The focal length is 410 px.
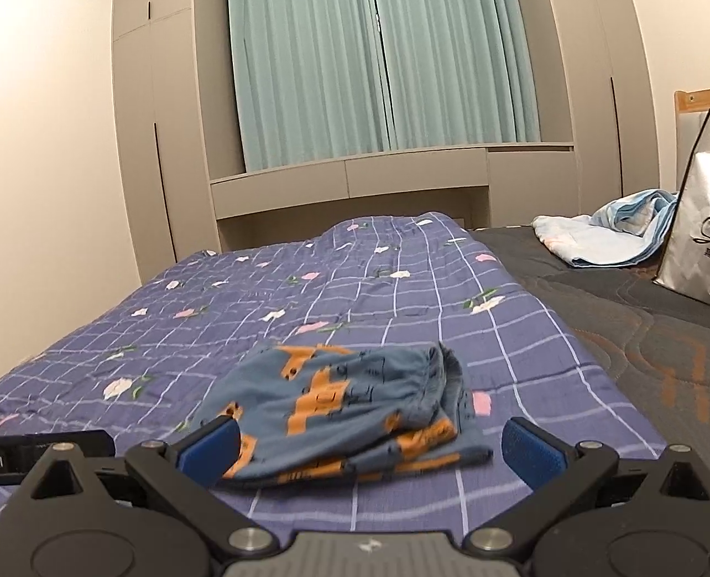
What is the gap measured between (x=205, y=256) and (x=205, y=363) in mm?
1134

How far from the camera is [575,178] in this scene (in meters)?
1.82

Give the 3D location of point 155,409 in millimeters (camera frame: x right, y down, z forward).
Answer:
(-224, 131, 405)

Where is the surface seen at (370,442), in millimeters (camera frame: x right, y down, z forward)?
(10, 101, 256)

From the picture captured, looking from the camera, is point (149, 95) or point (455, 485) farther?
point (149, 95)

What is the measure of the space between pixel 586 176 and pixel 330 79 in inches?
60.71

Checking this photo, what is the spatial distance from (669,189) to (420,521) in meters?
2.32

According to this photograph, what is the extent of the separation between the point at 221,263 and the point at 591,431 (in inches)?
48.71

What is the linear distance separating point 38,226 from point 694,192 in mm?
2168

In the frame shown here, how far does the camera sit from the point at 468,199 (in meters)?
2.05

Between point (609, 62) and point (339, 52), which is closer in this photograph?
point (609, 62)

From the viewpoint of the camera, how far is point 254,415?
1.055 feet

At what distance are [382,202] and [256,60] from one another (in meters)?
1.26

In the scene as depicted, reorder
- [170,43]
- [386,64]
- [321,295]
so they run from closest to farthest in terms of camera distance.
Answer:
[321,295] → [170,43] → [386,64]

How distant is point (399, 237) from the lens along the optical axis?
1.15 m

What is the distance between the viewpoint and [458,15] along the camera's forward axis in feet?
6.70

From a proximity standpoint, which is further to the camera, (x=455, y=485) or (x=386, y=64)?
(x=386, y=64)

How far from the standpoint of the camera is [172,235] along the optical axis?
81.51 inches

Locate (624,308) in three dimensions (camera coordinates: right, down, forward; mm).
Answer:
(446, 25, 575)

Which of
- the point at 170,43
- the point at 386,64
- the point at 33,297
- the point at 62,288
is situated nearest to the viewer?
the point at 33,297

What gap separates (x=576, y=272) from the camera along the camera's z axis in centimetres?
79.5

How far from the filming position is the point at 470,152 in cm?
185.2

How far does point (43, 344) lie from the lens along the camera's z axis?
1.37 metres
